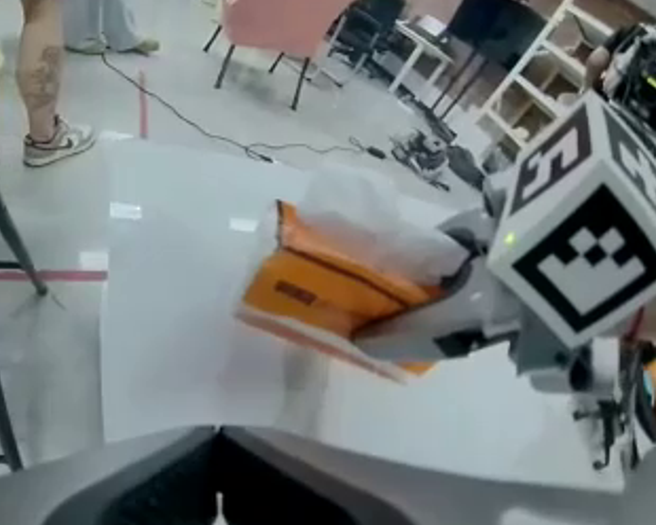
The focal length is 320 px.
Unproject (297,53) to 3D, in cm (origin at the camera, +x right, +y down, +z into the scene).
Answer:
(-10.3, -114.3, 160.3)

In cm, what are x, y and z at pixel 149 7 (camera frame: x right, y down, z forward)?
(-128.9, -216.6, 193.0)

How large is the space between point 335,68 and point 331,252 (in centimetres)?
353.9

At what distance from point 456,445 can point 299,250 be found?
32.6cm

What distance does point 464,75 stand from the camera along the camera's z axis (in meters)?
3.591

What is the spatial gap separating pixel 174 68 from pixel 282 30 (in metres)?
0.606

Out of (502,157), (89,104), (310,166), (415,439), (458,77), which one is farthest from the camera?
(458,77)

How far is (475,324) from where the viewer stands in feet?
0.591

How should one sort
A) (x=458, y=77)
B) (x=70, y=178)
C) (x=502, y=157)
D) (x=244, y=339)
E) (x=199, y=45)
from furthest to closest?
(x=458, y=77) > (x=502, y=157) > (x=199, y=45) > (x=70, y=178) > (x=244, y=339)

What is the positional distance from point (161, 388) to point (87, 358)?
469mm

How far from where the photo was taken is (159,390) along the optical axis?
20.1 centimetres

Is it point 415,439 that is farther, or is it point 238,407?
point 415,439

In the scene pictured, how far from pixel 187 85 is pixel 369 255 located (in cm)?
158.9

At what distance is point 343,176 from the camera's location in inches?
9.26

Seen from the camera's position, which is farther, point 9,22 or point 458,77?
point 458,77

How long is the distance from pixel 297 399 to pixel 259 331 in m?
0.070

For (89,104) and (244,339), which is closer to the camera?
(244,339)

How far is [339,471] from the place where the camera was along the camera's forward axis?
3.17 inches

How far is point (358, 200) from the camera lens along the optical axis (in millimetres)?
233

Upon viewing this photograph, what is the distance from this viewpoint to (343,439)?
0.276m

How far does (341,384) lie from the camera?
1.019ft

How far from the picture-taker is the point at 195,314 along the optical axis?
0.838 feet

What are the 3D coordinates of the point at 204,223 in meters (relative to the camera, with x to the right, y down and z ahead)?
(-0.129, -0.043, 0.320)
